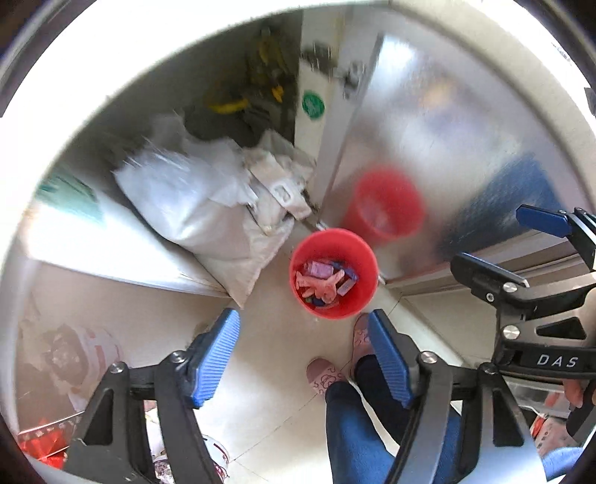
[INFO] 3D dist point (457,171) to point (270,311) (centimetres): 67.7
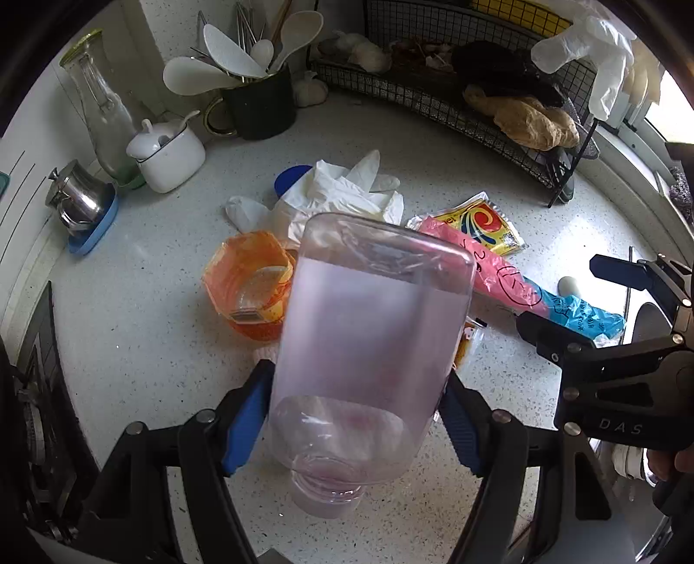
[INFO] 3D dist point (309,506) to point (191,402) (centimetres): 12.4
